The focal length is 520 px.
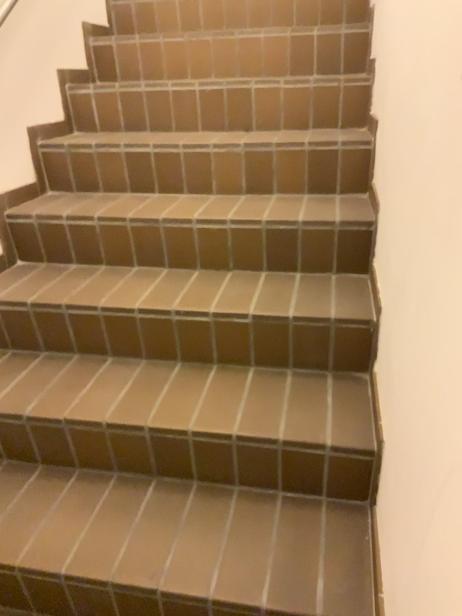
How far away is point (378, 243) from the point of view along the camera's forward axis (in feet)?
4.38

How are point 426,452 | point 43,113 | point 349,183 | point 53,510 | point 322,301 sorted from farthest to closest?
point 43,113 > point 349,183 > point 322,301 > point 53,510 > point 426,452

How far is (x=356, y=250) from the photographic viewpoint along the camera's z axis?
1521 mm

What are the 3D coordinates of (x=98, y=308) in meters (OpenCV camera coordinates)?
(-0.37, 0.02, 1.46)

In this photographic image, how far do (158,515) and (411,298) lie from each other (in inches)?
30.8

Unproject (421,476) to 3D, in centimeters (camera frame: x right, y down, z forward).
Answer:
(25, 23, 67)

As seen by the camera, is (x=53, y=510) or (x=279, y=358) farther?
(x=279, y=358)

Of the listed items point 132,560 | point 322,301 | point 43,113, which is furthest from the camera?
point 43,113

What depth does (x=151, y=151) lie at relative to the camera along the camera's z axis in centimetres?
182

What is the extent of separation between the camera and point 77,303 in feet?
4.85

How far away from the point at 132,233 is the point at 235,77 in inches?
36.1

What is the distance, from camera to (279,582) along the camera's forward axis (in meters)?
1.04

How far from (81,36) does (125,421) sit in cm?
171

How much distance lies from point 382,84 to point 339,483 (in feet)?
3.45

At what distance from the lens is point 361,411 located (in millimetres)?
1240

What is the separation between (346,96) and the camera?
190 cm

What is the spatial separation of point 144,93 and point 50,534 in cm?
158

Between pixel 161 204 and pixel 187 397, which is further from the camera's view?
pixel 161 204

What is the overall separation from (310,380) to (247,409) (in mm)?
216

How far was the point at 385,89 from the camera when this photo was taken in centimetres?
136

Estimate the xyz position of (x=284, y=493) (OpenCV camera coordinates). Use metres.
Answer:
(0.13, 0.46, 1.24)

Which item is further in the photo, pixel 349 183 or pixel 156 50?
pixel 156 50

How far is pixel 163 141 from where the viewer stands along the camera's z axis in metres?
1.81
